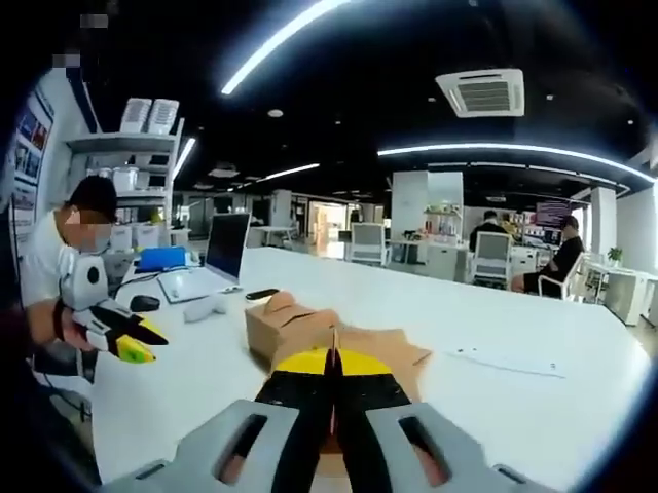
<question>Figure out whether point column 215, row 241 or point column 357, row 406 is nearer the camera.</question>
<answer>point column 357, row 406</answer>
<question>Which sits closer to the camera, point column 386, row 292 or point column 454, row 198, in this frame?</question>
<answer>point column 386, row 292</answer>
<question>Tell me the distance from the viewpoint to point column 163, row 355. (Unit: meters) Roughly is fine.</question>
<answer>0.26 m</answer>
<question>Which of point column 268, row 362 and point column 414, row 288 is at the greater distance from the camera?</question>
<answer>point column 414, row 288</answer>
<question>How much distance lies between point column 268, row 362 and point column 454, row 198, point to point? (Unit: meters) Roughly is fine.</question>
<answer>4.00 m</answer>
